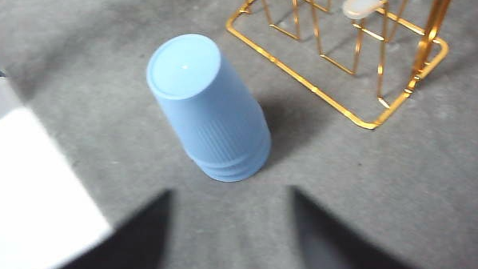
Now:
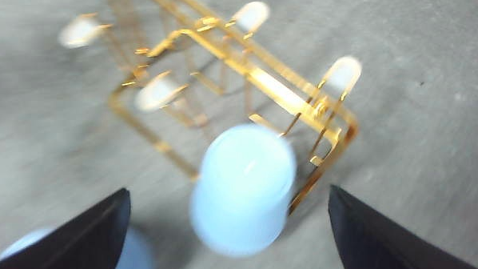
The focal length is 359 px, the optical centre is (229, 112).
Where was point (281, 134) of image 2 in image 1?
[385, 42]
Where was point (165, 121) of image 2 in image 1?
[273, 37]
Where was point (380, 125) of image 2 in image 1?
out of view
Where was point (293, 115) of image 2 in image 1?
[399, 25]
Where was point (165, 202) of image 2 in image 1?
[273, 99]
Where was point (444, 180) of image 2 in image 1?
out of view
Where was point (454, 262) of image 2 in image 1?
on the gripper
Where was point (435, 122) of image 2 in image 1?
out of view
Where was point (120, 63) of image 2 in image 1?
out of view
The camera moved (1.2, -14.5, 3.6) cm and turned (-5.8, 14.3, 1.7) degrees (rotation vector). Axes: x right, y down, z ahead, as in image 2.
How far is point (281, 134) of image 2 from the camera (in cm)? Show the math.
In image 1: (385, 42)
Lens distortion: small
With the camera's turn undone = (385, 42) rotated by (5.8, -14.3, -1.7) degrees = (287, 7)
Shift in y = 7 - 134 = -127 px
Pixels from centre = 7 - 112 = -105 px
Depth = (focal length · move down - pixels from centre · move ahead) / shift = (359 · (-14.5) - (-105) · 3.6) / (-127) = (-5205.5 - (-378)) / (-127) = -4827.5 / (-127) = 38.0 cm
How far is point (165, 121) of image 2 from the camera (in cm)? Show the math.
In image 1: (273, 37)
Lens distortion: small
With the camera's turn undone = (273, 37) rotated by (5.8, -14.3, -1.7) degrees = (180, -2)
Shift in y = -2 - 121 = -123 px
Pixels from centre = -2 - 112 = -114 px
Depth = (focal length · move down - pixels from centre · move ahead) / shift = (359 · (-14.5) - (-114) · 3.6) / (-123) = (-5205.5 - (-410.4)) / (-123) = -4795.1 / (-123) = 39.0 cm
